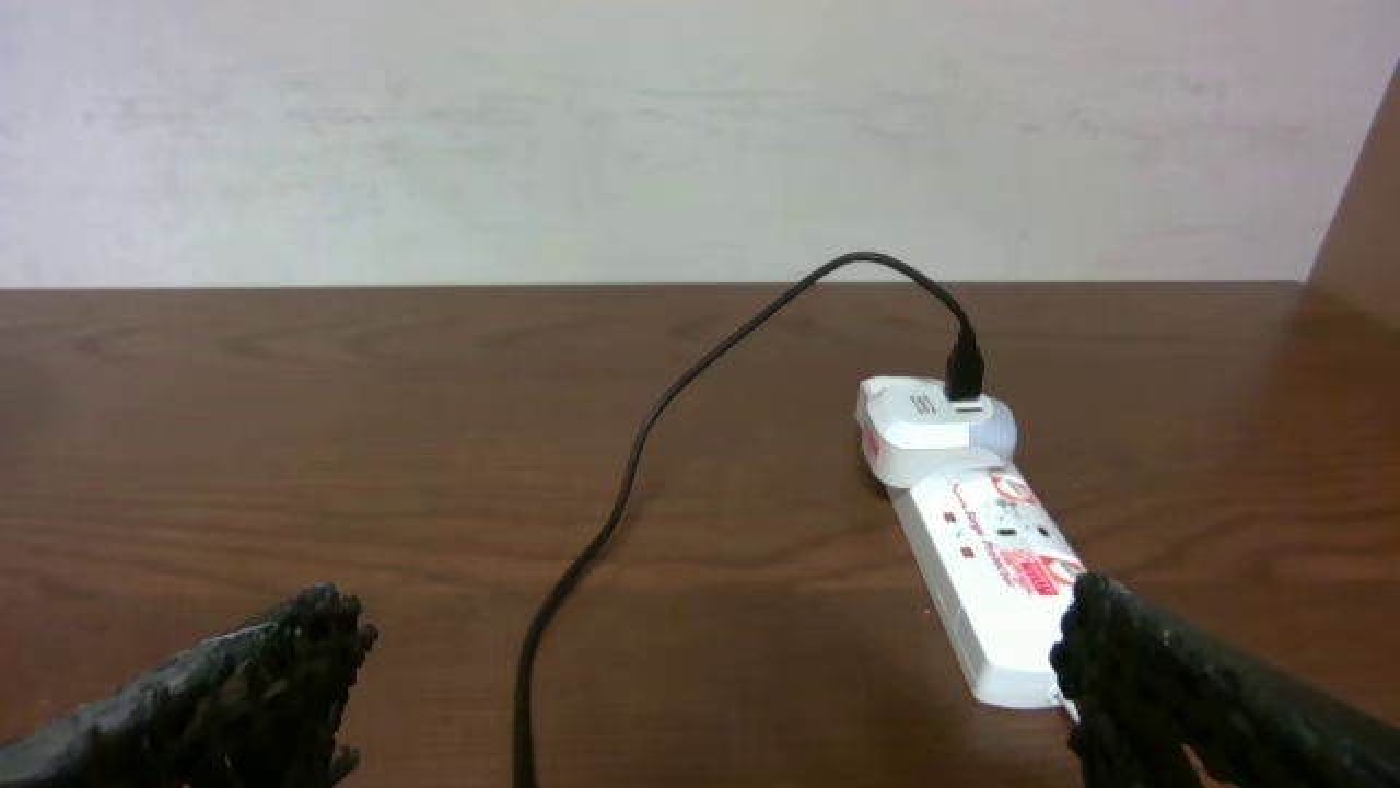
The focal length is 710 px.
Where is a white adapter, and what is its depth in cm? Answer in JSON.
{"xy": [998, 561], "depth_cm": 30.1}
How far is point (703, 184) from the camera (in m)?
0.574
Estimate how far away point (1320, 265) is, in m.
0.608
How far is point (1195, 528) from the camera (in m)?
0.356
